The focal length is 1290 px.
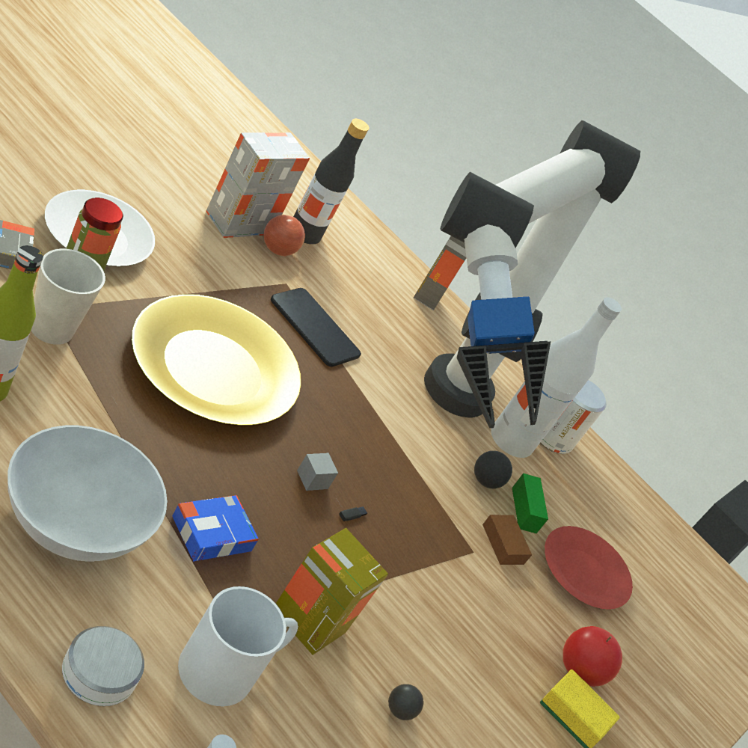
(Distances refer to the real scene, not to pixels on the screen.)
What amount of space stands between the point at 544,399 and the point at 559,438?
0.419 ft

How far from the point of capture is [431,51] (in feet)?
15.717

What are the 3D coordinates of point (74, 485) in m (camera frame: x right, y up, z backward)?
(-0.370, -0.138, -1.595)

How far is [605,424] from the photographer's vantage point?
142.21 inches

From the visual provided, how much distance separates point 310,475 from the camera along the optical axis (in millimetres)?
1761

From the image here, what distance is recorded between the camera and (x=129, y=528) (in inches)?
61.83

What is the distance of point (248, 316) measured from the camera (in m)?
1.940

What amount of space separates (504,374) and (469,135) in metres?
2.452

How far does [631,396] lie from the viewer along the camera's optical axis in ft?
12.361

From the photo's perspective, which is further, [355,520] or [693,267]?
[693,267]

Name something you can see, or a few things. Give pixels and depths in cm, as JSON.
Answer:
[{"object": "ball", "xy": [405, 701], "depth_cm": 154.3}, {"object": "box", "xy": [256, 182], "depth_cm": 202.6}]

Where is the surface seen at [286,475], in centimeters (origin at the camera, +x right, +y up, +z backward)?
(-12.0, -13.9, -177.4)

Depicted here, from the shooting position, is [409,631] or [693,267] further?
[693,267]

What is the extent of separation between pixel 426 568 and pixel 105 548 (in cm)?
45.5

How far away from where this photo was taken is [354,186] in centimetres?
391.5

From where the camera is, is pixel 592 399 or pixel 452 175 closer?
pixel 592 399

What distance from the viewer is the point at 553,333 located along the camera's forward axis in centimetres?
381.9

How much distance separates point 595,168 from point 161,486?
0.749 m
